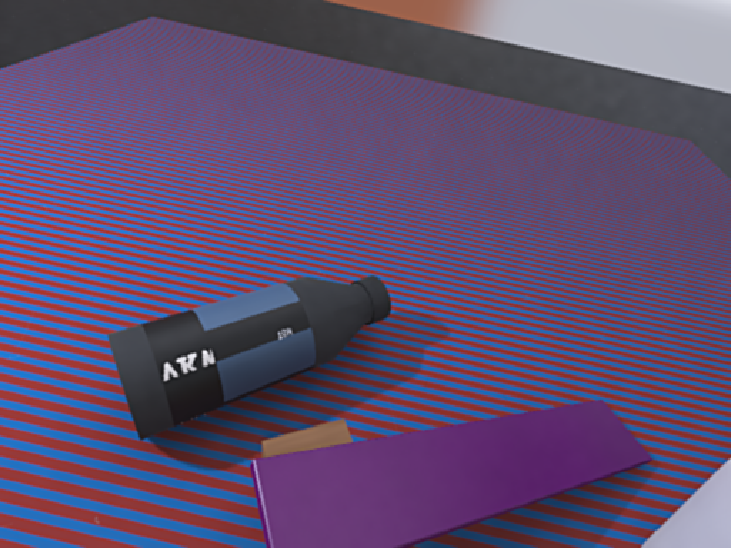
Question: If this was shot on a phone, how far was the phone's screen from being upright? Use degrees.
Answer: about 41°

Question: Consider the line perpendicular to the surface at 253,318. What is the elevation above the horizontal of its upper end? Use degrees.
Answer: about 77°

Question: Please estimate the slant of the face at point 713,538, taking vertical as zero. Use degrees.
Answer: about 8°

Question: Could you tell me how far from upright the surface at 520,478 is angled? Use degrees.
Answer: about 75°

